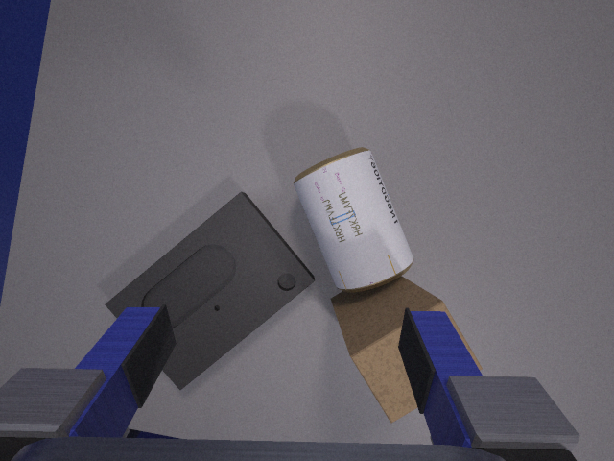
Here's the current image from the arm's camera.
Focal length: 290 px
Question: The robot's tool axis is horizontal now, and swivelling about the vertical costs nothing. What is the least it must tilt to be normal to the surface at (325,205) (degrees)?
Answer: 57

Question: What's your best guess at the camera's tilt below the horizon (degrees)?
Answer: 87

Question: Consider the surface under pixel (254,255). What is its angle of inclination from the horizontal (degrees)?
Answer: 0

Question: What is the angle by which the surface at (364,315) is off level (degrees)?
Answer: 90

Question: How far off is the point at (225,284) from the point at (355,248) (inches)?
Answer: 5

